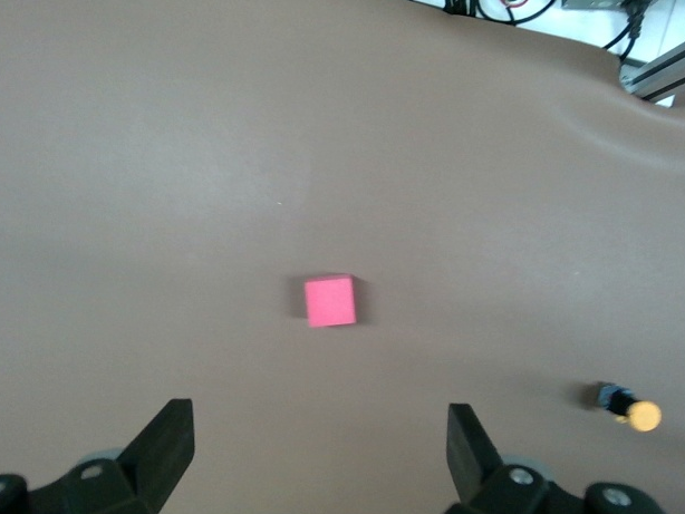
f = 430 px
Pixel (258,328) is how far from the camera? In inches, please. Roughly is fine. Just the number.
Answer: 25
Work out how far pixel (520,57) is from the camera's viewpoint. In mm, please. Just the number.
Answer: 593
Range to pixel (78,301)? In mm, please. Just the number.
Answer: 628
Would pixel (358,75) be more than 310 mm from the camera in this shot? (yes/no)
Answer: yes
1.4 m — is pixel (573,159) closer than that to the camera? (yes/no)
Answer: yes
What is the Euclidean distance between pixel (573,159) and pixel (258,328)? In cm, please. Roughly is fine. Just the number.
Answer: 51
